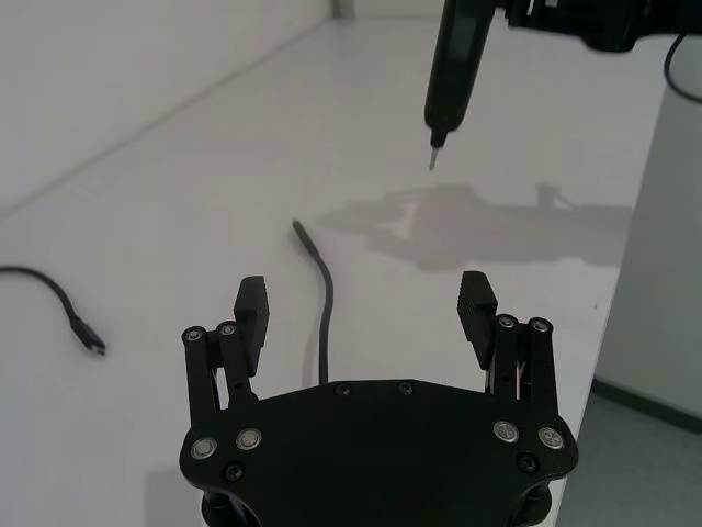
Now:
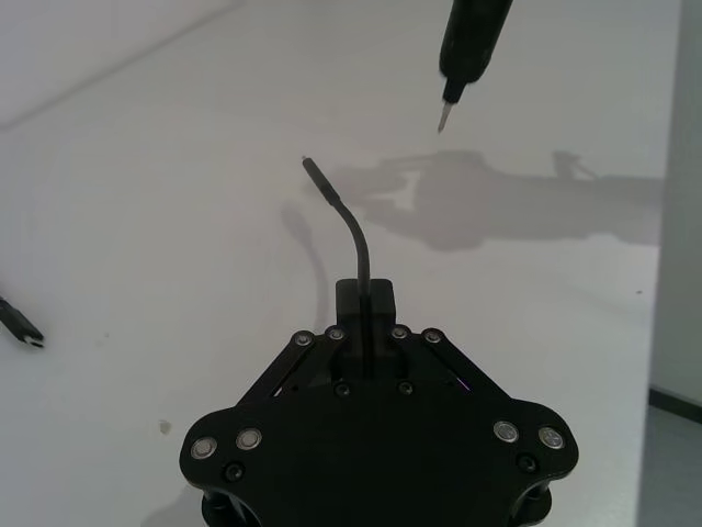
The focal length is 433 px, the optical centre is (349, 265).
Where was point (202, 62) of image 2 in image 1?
[234, 106]
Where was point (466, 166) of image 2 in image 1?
[458, 197]
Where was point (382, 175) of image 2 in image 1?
[383, 207]
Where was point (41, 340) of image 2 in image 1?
[103, 349]
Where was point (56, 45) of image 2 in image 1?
[114, 99]
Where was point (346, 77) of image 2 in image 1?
[358, 117]
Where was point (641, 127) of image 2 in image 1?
[620, 159]
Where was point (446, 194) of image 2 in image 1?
[438, 223]
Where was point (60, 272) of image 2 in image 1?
[118, 292]
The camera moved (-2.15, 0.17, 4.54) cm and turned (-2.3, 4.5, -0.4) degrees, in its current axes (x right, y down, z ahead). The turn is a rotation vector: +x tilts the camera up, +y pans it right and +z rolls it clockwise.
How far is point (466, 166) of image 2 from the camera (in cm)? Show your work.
In image 1: (458, 197)
Lens distortion: small
Without the rotation = (458, 197) rotated by (2.3, -4.5, 0.4) degrees = (424, 181)
Disparity in x = 424 - 466 = -42 px
Pixels from centre = 424 - 349 = 75 px
Depth = (focal length · move right - pixels from centre · move ahead) / disparity = (433 · (-2.15) - 75 · 4.54) / (-42) = (-930.95 - 340.5) / (-42) = -1271.45 / (-42) = 30.3 cm
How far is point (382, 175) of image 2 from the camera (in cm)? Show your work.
In image 1: (383, 207)
Lens distortion: small
Without the rotation = (383, 207) rotated by (2.3, -4.5, 0.4) degrees = (349, 190)
Disparity in x = 349 - 382 = -33 px
Pixels from centre = 349 - 349 = 0 px
Depth = (focal length · move right - pixels from centre · move ahead) / disparity = (433 · (-2.15) - 0 · 4.54) / (-33) = (-930.95 - 0) / (-33) = -930.95 / (-33) = 28.2 cm
